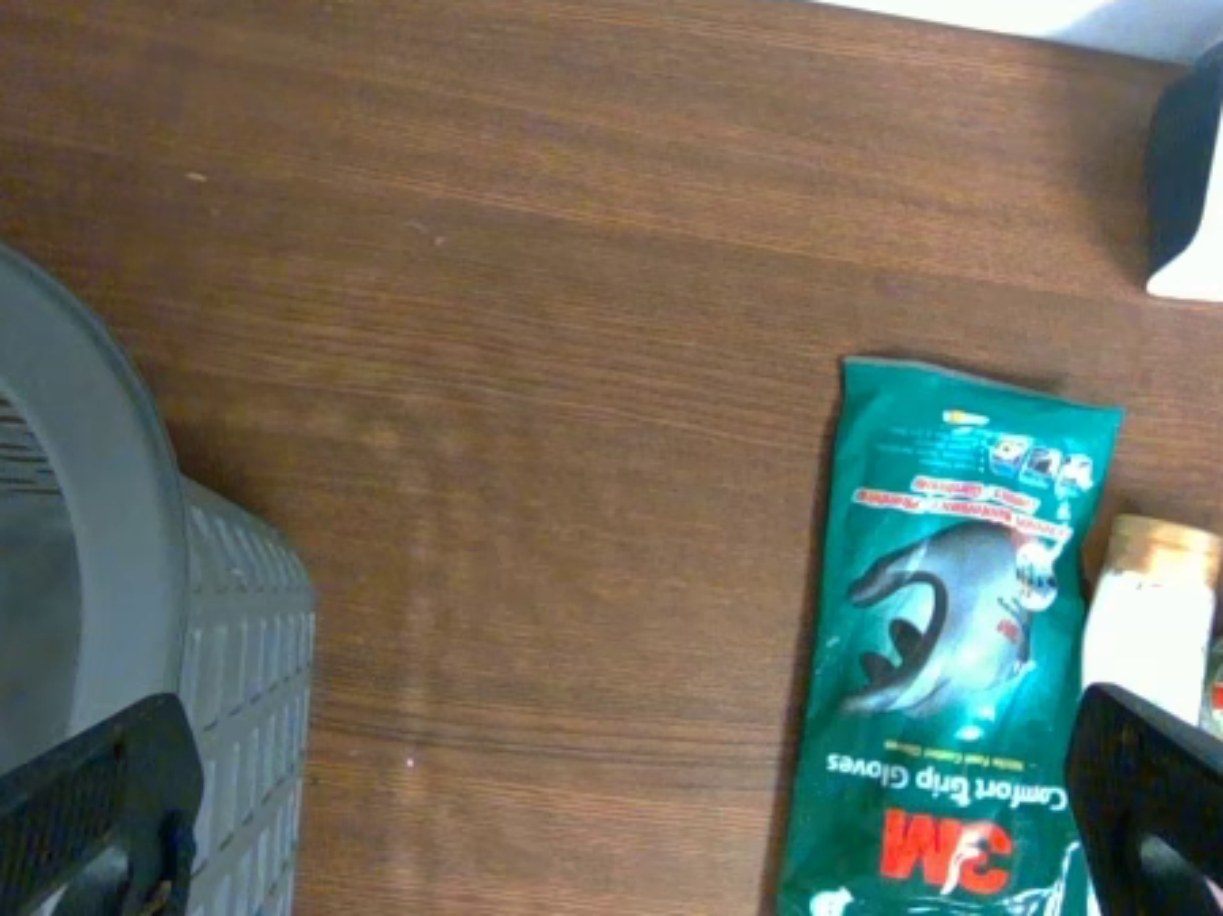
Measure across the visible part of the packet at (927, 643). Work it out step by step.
True size ≈ 12.6 cm
Edge pixels: (817, 636), (1077, 654)
Size in pixels = √((1077 - 817)² + (654 - 636)²) = 261 px
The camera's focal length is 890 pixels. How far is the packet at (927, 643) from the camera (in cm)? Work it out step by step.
Distance from the camera = focal length × true size / size in pixels = 890 × 12.6 / 261 = 43.0 cm
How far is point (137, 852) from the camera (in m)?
0.084
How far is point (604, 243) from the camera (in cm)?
46.2
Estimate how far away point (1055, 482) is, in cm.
43.4
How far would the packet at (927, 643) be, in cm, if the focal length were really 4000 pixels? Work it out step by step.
Distance from the camera = focal length × true size / size in pixels = 4000 × 12.6 / 261 = 193.1 cm
